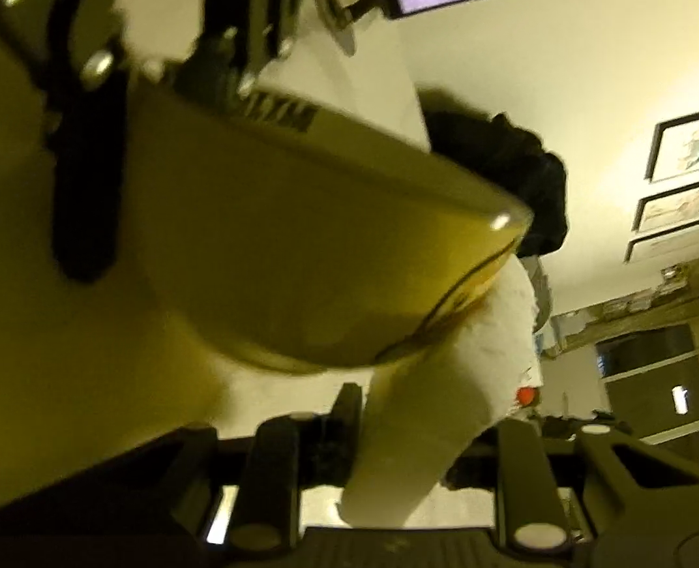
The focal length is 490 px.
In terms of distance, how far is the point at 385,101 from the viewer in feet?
1.752

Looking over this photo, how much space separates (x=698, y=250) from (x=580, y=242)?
141.8cm

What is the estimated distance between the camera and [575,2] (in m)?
0.954

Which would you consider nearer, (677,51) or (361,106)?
(361,106)

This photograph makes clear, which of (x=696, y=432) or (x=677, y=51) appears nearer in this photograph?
(x=677, y=51)

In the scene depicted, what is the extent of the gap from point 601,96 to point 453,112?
19.55 inches

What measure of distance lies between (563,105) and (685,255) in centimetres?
258.5

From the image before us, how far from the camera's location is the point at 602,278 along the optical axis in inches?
131.45

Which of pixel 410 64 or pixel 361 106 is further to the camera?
pixel 410 64

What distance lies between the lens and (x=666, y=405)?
3.892 metres

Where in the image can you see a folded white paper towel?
(450, 375)

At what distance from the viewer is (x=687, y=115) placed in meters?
1.404

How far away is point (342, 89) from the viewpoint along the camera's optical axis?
408mm

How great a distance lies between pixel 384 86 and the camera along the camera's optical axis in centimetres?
55.4

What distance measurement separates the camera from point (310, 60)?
35.5 cm

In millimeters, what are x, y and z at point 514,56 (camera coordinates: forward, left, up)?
(1148, -430, 614)

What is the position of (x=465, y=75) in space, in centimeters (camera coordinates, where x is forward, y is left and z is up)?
(121.6, -30.7, 57.3)

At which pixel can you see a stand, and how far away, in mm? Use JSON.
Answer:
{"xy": [364, 6], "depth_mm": 402}

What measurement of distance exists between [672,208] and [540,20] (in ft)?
5.785
